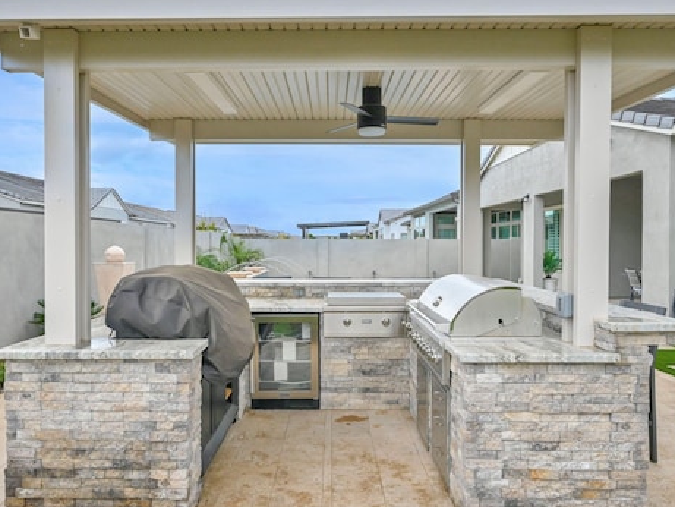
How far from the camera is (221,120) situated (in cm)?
548

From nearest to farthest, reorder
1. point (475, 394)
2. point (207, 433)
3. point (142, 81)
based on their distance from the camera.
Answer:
point (475, 394), point (207, 433), point (142, 81)

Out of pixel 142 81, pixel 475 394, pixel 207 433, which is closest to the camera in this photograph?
pixel 475 394

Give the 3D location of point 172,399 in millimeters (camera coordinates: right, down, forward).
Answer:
(-847, 744, 2699)

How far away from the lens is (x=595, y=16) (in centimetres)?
269

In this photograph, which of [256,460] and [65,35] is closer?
[65,35]

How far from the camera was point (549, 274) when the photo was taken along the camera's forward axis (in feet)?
42.1

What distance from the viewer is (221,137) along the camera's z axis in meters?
5.53

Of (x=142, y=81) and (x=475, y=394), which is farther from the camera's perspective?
(x=142, y=81)

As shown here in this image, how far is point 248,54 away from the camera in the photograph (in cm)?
300

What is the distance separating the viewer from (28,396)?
8.98ft

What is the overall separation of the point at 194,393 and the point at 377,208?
29608 mm

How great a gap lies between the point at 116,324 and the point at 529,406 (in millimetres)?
2265

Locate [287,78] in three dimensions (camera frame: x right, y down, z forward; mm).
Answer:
(-388, -1359, 4096)

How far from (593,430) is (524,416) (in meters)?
0.36

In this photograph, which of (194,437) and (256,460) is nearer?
(194,437)

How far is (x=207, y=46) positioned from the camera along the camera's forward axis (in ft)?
9.77

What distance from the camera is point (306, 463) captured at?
350cm

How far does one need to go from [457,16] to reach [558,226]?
12.7m

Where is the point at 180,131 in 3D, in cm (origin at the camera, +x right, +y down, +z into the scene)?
(-161, -125, 538)

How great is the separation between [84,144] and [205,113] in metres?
2.27

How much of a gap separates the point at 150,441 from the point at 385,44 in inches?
98.0

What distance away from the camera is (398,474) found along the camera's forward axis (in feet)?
11.0
